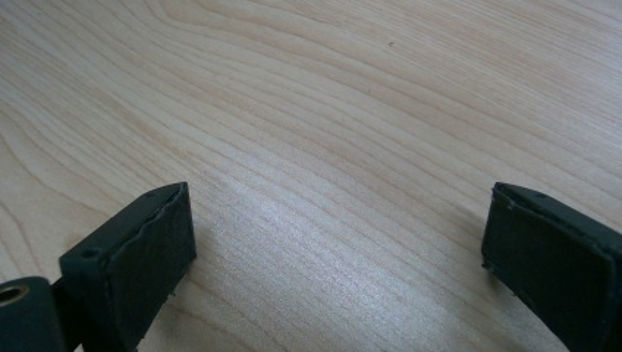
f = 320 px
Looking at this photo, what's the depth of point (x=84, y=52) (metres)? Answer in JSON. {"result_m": 0.149}
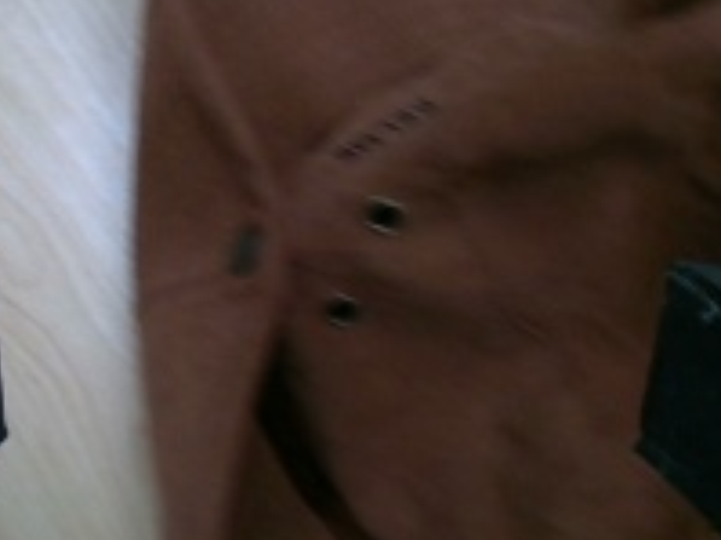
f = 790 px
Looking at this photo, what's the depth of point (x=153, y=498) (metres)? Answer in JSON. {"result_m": 0.225}
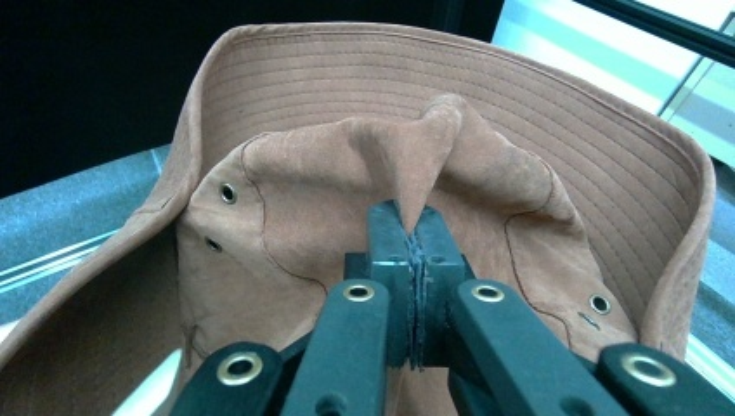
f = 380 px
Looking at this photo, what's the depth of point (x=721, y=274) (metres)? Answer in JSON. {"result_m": 1.282}
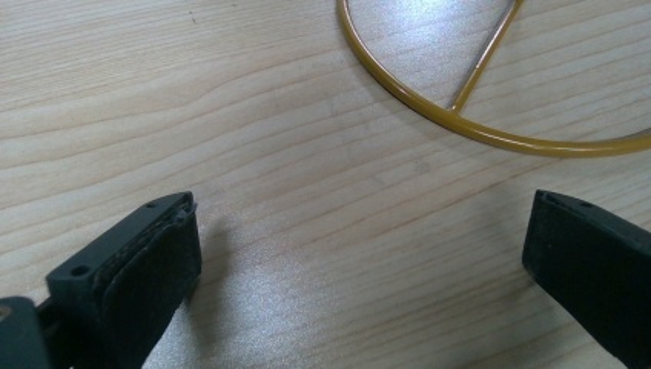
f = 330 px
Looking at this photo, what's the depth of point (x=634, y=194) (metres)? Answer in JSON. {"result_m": 0.118}
